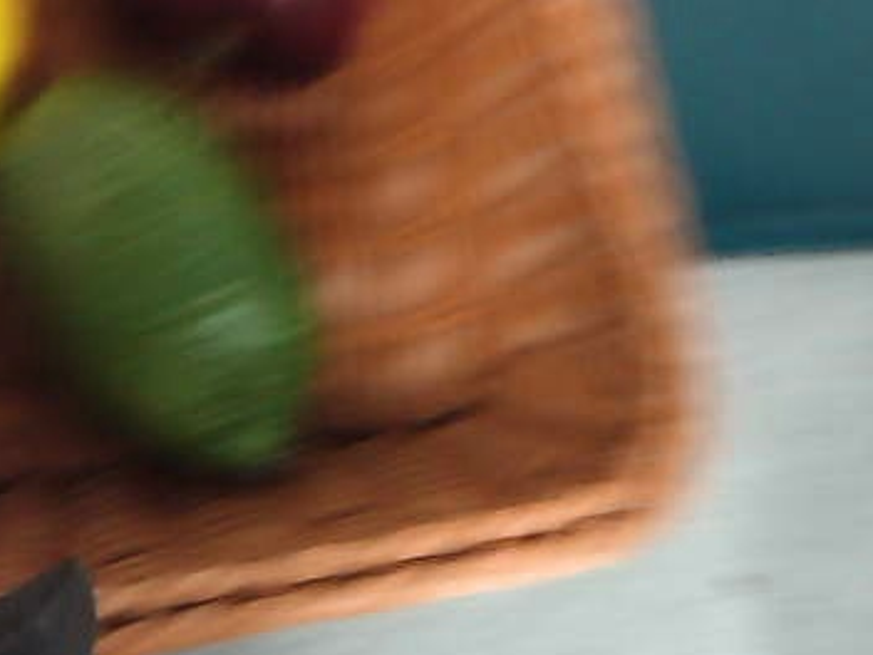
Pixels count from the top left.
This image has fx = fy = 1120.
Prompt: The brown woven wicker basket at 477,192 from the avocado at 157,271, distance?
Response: My estimate is 8.5 centimeters.

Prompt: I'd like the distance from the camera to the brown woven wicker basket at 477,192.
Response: That's 27.7 centimeters.

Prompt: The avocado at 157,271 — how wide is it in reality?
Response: Close to 5.0 centimeters.

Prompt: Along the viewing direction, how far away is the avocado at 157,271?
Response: 22.1 centimeters, roughly.

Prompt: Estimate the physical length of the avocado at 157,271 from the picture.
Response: About 8.8 centimeters, I think.

